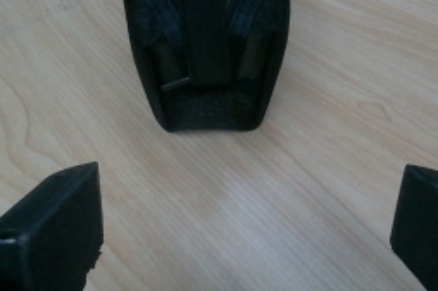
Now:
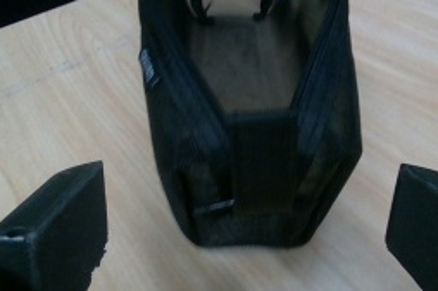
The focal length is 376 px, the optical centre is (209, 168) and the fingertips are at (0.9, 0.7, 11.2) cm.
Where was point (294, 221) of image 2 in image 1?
[244, 105]
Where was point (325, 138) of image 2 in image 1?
[255, 25]
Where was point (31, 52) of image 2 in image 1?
out of view
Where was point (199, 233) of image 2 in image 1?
[169, 115]
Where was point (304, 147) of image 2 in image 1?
[240, 29]
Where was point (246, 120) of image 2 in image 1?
out of view
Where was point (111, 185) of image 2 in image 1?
[100, 93]
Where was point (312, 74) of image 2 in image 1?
out of view
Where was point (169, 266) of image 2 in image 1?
[147, 145]
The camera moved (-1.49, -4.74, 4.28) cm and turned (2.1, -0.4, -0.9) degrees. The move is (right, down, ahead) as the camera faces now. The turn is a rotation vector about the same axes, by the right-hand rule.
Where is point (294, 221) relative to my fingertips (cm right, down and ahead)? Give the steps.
Match in image 1: (244, 105)
Lens distortion: small
Without the rotation = (244, 105) rotated by (-2.1, 0.4, 0.9) degrees = (247, 120)
Parallax in y = 120 - 221 = -101 px
Pixels from centre = 120 - 168 = -48 px
Depth = (focal length * move down - pixels from centre * move ahead) / parallax = (376 * (-4.74) - (-48) * 4.28) / (-101) = (-1782.24 - (-205.44)) / (-101) = -1576.8 / (-101) = 15.6 cm
Right of the camera = (x - centre x) * depth / focal length = (294 - 209) * 15.6 / 376 = 3.5 cm
Down from the camera = (y - centre y) * depth / focal length = (221 - 168) * 15.6 / 376 = 2.2 cm
From the fingertips = (right, down, depth) - fingertips = (3.5, 2.2, 15.6) - (0.9, 0.7, 11.2) = (2.6, 1.5, 4.4) cm
Would the fingertips close on that exact spot? no
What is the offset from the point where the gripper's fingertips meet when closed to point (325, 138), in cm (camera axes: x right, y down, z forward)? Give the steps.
Match in image 1: (255, 25)
Lens distortion: small
Without the rotation = (255, 25) rotated by (-2.1, 0.4, 0.9) degrees = (259, 41)
Parallax in y = 41 - 138 = -97 px
Pixels from centre = 41 - 168 = -127 px
Depth = (focal length * move down - pixels from centre * move ahead) / parallax = (376 * (-4.74) - (-127) * 4.28) / (-97) = (-1782.24 - (-543.56)) / (-97) = -1238.68 / (-97) = 12.8 cm
Right of the camera = (x - centre x) * depth / focal length = (325 - 209) * 12.8 / 376 = 3.9 cm
Down from the camera = (y - centre y) * depth / focal length = (138 - 168) * 12.8 / 376 = -1.0 cm
From the fingertips = (right, down, depth) - fingertips = (3.9, -1.0, 12.8) - (0.9, 0.7, 11.2) = (3.0, -1.7, 1.6) cm
Would the fingertips close on that exact spot? no
